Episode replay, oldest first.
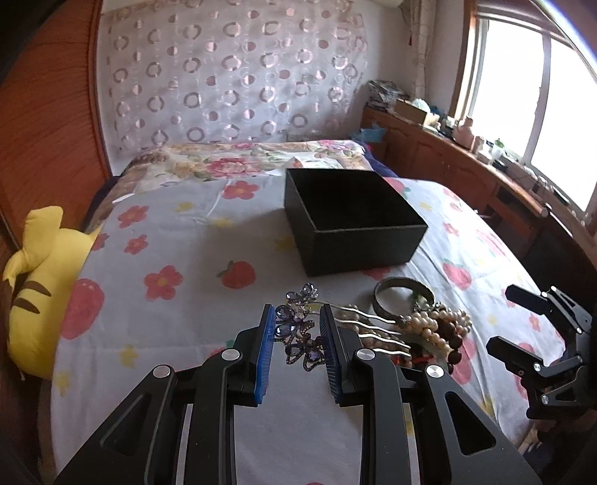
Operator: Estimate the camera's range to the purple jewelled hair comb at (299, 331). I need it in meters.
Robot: ~0.12 metres
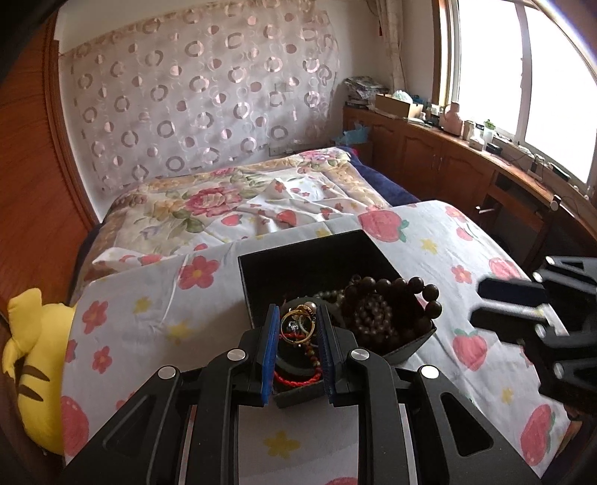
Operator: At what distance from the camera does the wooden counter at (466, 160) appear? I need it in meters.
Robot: ~0.98 metres
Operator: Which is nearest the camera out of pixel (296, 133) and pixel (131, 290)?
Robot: pixel (131, 290)
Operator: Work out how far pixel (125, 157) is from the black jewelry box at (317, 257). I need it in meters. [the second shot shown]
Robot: ~2.03 metres
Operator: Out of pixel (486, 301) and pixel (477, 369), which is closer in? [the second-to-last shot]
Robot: pixel (477, 369)
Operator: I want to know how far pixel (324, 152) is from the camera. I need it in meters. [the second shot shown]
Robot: ~1.29 metres
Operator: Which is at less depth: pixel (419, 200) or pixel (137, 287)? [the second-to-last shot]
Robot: pixel (137, 287)
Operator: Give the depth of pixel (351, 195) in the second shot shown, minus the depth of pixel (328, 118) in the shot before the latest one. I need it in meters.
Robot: -0.96 metres
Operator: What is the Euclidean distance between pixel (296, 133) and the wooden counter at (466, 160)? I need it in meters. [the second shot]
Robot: ~1.43 metres
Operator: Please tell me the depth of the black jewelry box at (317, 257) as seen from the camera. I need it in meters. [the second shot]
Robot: ~0.23 metres
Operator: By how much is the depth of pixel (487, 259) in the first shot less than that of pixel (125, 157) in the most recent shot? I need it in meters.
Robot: 1.11 metres
